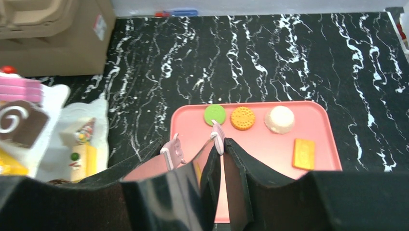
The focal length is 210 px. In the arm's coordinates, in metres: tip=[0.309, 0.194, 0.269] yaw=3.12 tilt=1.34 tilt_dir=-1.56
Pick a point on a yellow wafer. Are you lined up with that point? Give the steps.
Yellow wafer: at (303, 154)
Going straight down, the gripper lands at: (215, 190)
Error right in the image ≈ 0.163 m
Error up in the image ≈ 0.058 m
Image right, in the arm's axes = (cos(yaw), sin(yaw)) = (cos(3.12), sin(3.12)) = (-1.000, 0.022)
Image up, in the arm's axes = (-sin(yaw), cos(yaw)) = (-0.022, -1.000)
Move = error right × image right + error up × image up = 0.163 × (-1.000, 0.022) + 0.058 × (-0.022, -1.000) = (-0.164, -0.054) m
Goal = tip + move = (0.309, 0.194) + (-0.164, -0.054) = (0.145, 0.140) m
Length of the move = √((-0.164)² + (-0.054)²) = 0.173 m
Lined up (within 0.02 m)? 0.173 ≥ 0.02, so no
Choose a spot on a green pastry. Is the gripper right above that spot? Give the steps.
Green pastry: at (214, 114)
Going straight down, the gripper lands at: (215, 190)
Error right in the image ≈ 0.004 m
Error up in the image ≈ 0.142 m
Image right, in the arm's axes = (cos(yaw), sin(yaw)) = (cos(3.12), sin(3.12)) = (-1.000, 0.022)
Image up, in the arm's axes = (-sin(yaw), cos(yaw)) = (-0.022, -1.000)
Move = error right × image right + error up × image up = 0.004 × (-1.000, 0.022) + 0.142 × (-0.022, -1.000) = (-0.007, -0.142) m
Goal = tip + move = (0.309, 0.194) + (-0.007, -0.142) = (0.302, 0.052) m
Length of the move = √((-0.007)² + (-0.142)²) = 0.142 m
Lined up (within 0.02 m)? 0.142 ≥ 0.02, so no
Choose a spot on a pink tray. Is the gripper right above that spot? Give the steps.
Pink tray: at (269, 144)
Going straight down, the gripper lands at: (215, 190)
Error right in the image ≈ 0.106 m
Error up in the image ≈ 0.080 m
Image right, in the arm's axes = (cos(yaw), sin(yaw)) = (cos(3.12), sin(3.12)) = (-1.000, 0.022)
Image up, in the arm's axes = (-sin(yaw), cos(yaw)) = (-0.022, -1.000)
Move = error right × image right + error up × image up = 0.106 × (-1.000, 0.022) + 0.080 × (-0.022, -1.000) = (-0.108, -0.078) m
Goal = tip + move = (0.309, 0.194) + (-0.108, -0.078) = (0.201, 0.116) m
Length of the move = √((-0.108)² + (-0.078)²) = 0.133 m
Lined up (within 0.02 m)? 0.133 ≥ 0.02, so no
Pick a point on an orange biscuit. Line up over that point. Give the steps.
Orange biscuit: at (243, 118)
Going straight down, the gripper lands at: (215, 190)
Error right in the image ≈ 0.059 m
Error up in the image ≈ 0.131 m
Image right, in the arm's axes = (cos(yaw), sin(yaw)) = (cos(3.12), sin(3.12)) = (-1.000, 0.022)
Image up, in the arm's axes = (-sin(yaw), cos(yaw)) = (-0.022, -1.000)
Move = error right × image right + error up × image up = 0.059 × (-1.000, 0.022) + 0.131 × (-0.022, -1.000) = (-0.062, -0.130) m
Goal = tip + move = (0.309, 0.194) + (-0.062, -0.130) = (0.247, 0.064) m
Length of the move = √((-0.062)² + (-0.130)²) = 0.144 m
Lined up already (within 0.02 m)? 0.144 ≥ 0.02, so no
